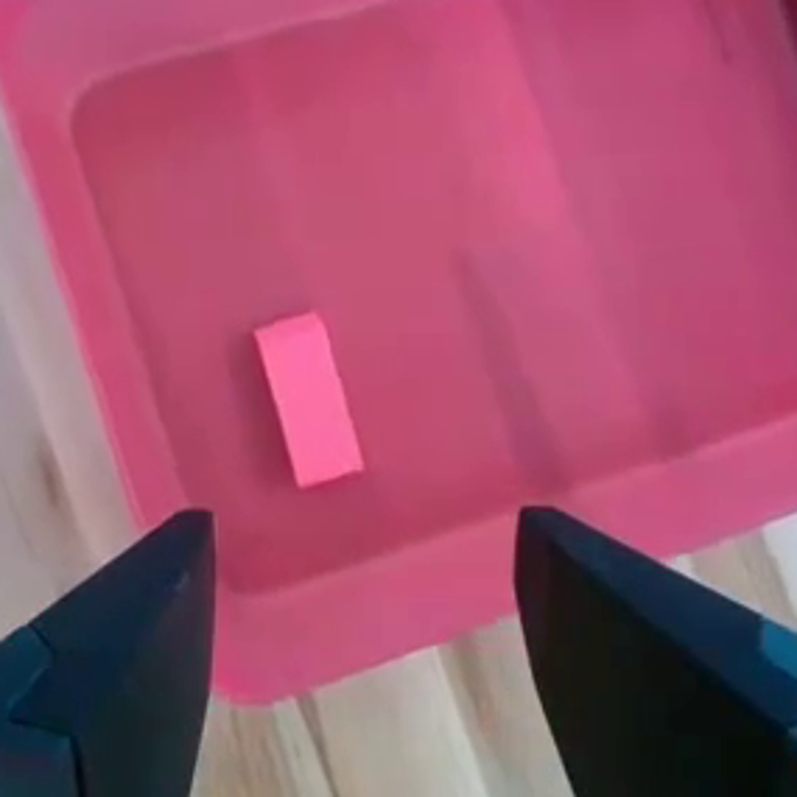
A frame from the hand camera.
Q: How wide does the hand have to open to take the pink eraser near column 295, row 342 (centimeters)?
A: 2.0 centimeters.
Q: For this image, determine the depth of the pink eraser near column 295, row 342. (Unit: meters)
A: 0.275 meters.
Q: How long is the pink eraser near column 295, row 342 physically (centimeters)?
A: 5.1 centimeters.
